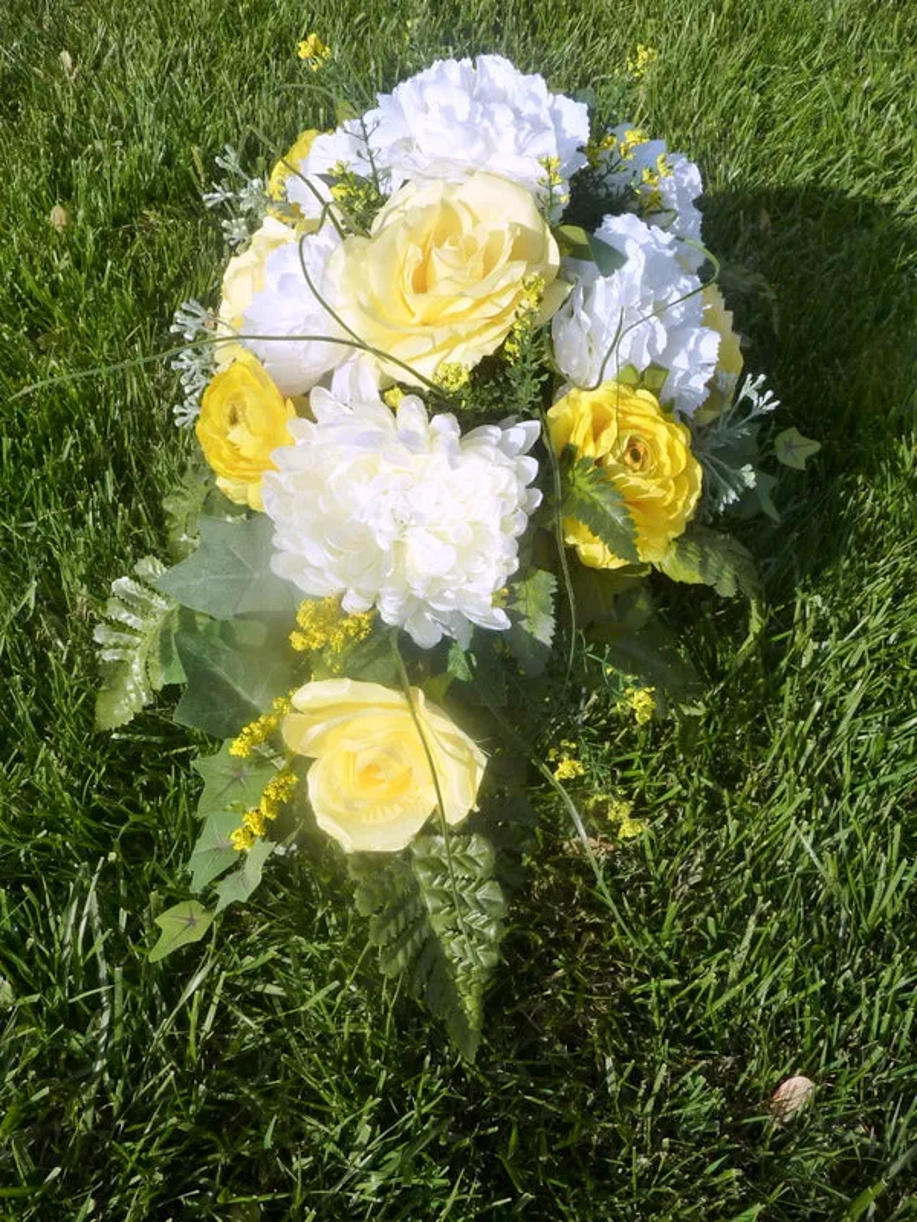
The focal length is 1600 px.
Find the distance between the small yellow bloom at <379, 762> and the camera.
Approximately 78.2 centimeters.

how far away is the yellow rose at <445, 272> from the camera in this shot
Approximately 75.7 centimeters.

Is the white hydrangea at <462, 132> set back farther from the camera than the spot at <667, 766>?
no

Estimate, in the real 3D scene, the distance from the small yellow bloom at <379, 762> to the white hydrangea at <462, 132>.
Somewhere around 32.1 centimeters.

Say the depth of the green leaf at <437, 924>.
I'd say 81.8 centimeters.

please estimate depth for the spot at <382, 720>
About 77.0 centimeters from the camera.

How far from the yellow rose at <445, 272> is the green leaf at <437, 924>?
Close to 32.7 centimeters.

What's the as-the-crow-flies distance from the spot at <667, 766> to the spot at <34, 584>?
About 41.9 centimeters apart.

